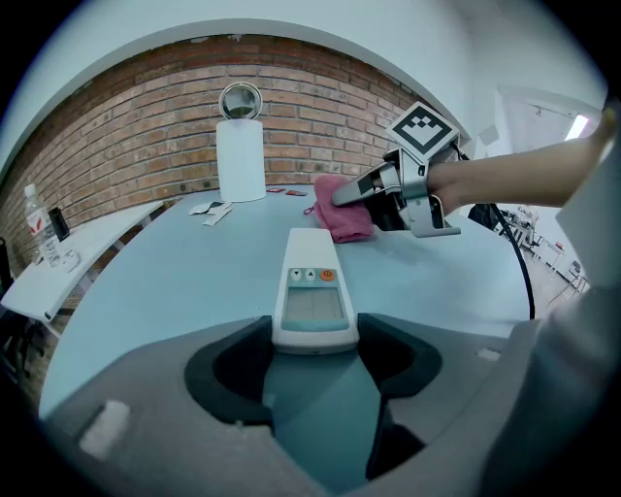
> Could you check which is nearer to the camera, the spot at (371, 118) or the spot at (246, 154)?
spot at (246, 154)
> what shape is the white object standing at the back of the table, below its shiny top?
It's an upright cylinder.
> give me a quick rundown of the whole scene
A gripper's dark jaws are around a white remote on a pale blue table, seen through a fisheye lens. Behind it are a white cylinder with a round shiny top and, to the right, someone's arm with a second gripper device holding a pink cloth. A brick wall runs along the back, and a white side table with a bottle is on the left.
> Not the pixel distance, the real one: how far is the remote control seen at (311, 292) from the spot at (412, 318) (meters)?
0.093
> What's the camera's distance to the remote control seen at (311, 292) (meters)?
0.114
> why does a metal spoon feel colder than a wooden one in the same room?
Metal conducts heat away from your hand faster than wood does, even though both are at the same temperature.
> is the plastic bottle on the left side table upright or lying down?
Standing upright
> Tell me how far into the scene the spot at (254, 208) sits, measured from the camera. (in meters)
0.332
